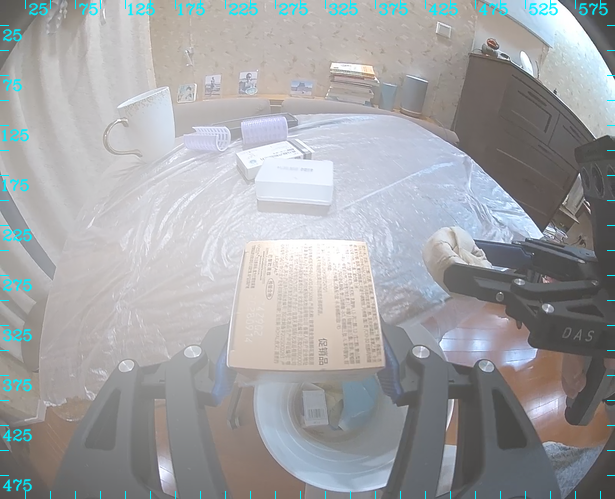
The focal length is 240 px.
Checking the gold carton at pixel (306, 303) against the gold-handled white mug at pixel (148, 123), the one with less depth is the gold carton.
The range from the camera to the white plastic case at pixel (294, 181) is 22.6 cm.
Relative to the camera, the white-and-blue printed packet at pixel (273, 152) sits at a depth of 28.0 cm.
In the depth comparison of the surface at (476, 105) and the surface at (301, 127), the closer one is the surface at (301, 127).
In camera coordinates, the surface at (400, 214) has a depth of 23.7 cm.
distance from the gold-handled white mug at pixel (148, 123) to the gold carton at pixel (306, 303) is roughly 35.0 cm
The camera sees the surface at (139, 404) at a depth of 4.8 cm.
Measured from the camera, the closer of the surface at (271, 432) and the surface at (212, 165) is the surface at (271, 432).
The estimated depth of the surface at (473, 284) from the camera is 11.0 cm.
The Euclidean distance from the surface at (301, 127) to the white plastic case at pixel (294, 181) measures 21.3 cm.
